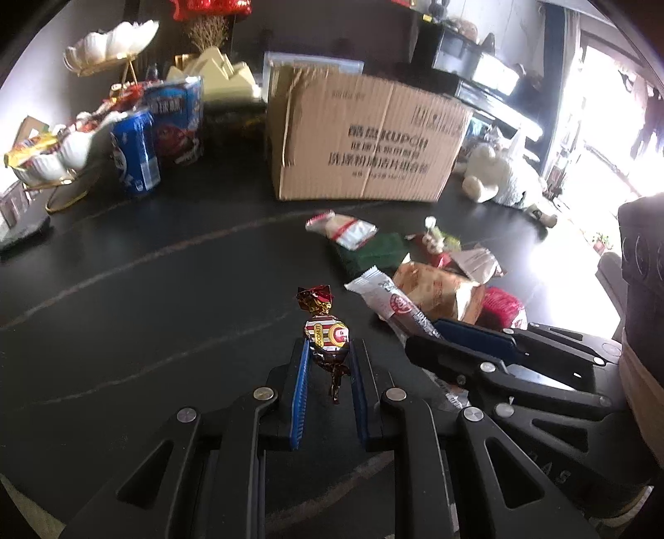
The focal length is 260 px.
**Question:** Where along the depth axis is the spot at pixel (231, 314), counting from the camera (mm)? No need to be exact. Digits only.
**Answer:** 179

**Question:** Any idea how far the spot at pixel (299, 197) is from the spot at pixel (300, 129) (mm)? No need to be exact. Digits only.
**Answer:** 81

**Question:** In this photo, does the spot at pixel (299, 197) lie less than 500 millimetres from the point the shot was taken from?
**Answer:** yep

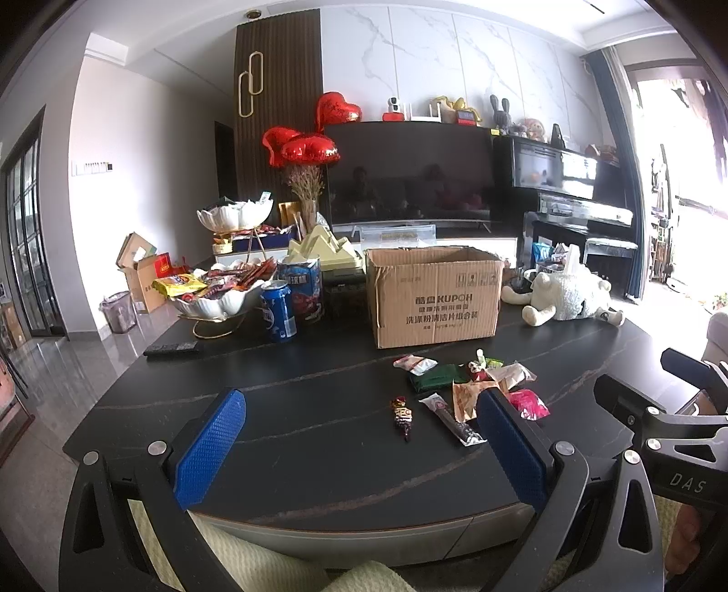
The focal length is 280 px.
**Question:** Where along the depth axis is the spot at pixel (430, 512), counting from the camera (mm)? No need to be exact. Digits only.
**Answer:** 218

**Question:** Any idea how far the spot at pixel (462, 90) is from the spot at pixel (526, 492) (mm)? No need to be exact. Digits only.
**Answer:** 2359

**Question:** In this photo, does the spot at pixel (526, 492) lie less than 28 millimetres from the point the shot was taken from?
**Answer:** nope

